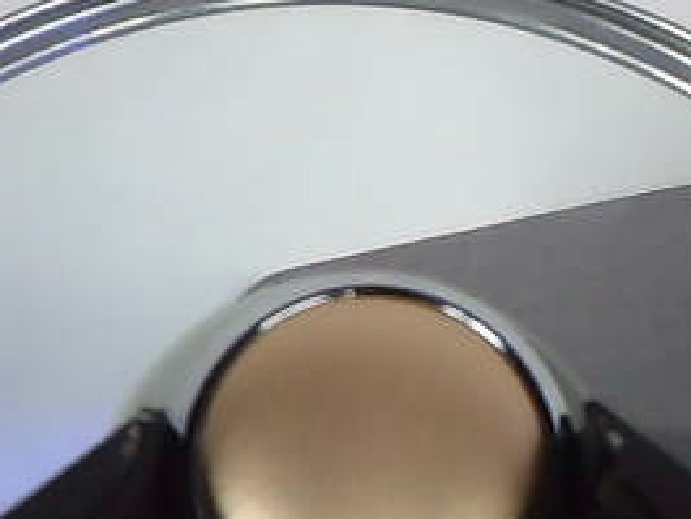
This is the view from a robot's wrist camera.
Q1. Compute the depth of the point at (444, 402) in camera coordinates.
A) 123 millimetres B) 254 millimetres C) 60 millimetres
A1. A

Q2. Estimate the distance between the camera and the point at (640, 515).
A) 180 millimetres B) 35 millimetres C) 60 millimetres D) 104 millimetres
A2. D

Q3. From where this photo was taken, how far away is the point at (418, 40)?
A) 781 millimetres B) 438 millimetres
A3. A

